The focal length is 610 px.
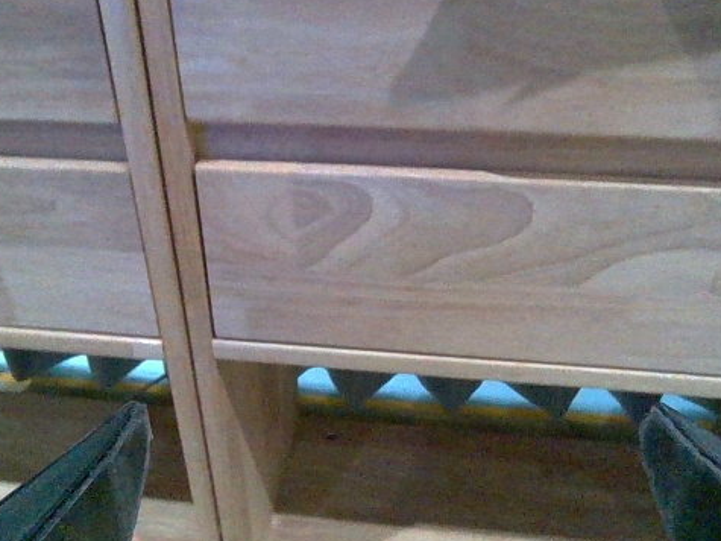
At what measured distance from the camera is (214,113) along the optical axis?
357 millimetres

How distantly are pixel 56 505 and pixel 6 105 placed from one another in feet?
1.216

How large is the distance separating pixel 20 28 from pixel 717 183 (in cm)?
41.4

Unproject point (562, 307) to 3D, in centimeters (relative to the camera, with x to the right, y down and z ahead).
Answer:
(13.2, 2.5, 40.0)

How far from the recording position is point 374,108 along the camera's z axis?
0.345 meters

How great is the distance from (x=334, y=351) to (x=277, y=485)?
35.8 centimetres

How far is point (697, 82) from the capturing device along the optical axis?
32.7cm

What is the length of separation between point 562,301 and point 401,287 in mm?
105

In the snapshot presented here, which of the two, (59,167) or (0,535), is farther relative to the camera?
(59,167)

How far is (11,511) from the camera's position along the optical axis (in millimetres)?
71

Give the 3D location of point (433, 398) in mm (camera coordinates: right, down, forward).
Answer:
(103, 182, 855)

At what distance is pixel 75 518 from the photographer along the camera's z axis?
7.6 centimetres

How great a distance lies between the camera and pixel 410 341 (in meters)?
0.424

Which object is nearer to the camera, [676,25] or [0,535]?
[0,535]

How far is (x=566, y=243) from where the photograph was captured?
1.246ft

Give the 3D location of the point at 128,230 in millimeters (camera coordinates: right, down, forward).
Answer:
(-158, -27, 406)

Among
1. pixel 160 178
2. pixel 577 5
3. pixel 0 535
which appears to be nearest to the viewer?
pixel 0 535

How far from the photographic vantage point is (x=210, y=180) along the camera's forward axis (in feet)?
1.240

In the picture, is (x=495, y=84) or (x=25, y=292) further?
(x=25, y=292)

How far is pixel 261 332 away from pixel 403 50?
8.48 inches

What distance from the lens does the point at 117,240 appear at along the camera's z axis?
0.410 meters

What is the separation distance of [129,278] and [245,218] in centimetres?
10.3

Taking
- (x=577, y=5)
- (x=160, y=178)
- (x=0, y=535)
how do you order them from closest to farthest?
1. (x=0, y=535)
2. (x=577, y=5)
3. (x=160, y=178)
